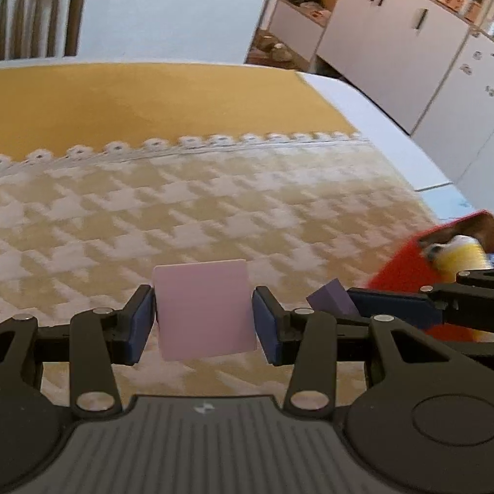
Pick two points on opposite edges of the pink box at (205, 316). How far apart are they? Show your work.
Physical span ≈ 4.1 cm
Edge pixels: (200, 262), (209, 356)
Apparent span = √((209 − 200)² + (356 − 262)²) = 94 px
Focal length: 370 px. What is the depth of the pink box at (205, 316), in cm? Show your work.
Distance from the camera = focal length × physical span ÷ apparent span = 370 × 4.1 ÷ 94 = 16.1 cm
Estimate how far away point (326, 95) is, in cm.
52.0
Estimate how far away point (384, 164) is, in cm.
42.3
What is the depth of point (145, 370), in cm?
19.2
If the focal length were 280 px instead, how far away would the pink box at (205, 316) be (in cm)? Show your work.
Distance from the camera = focal length × physical span ÷ apparent span = 280 × 4.1 ÷ 94 = 12.2 cm
